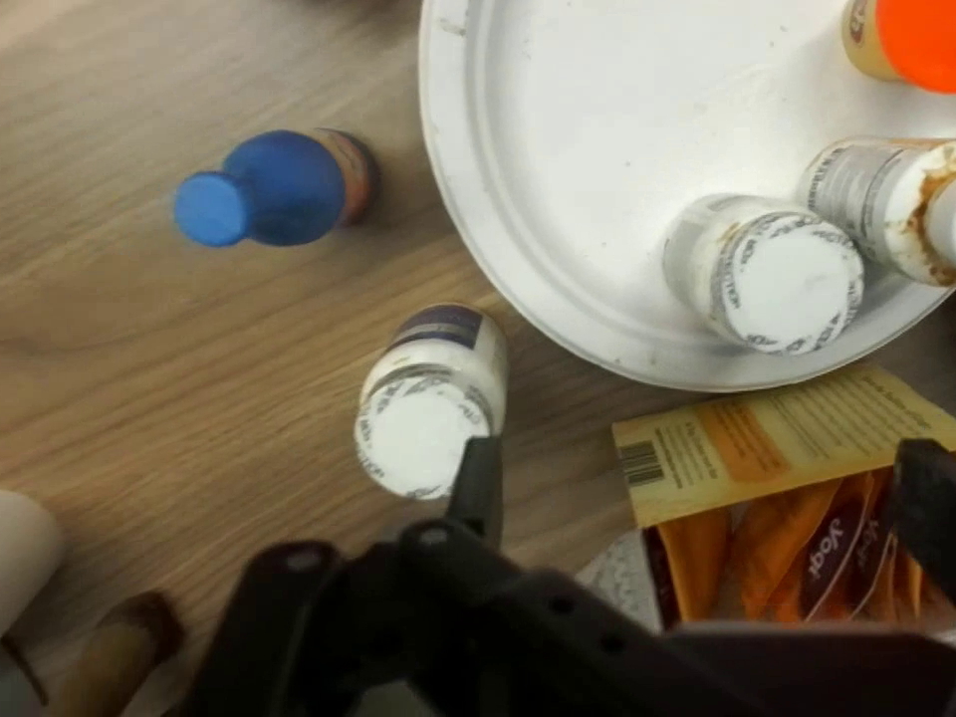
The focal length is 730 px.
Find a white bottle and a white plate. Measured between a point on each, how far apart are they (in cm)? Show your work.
White bottle: at (945, 215), depth: about 18.7 cm
White plate: at (613, 108), depth: about 26.2 cm
Gap in the image plane: about 9.6 cm
Depth gap = 26.2 - 18.7 = 7.5 cm
Straight-line distance = sqrt(gap in the image plane^2 + depth gap^2) = sqrt(9.6^2 + 7.5^2) = 12.2 cm
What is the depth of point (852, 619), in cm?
24.4
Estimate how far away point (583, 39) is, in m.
0.255
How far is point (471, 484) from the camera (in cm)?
13.2
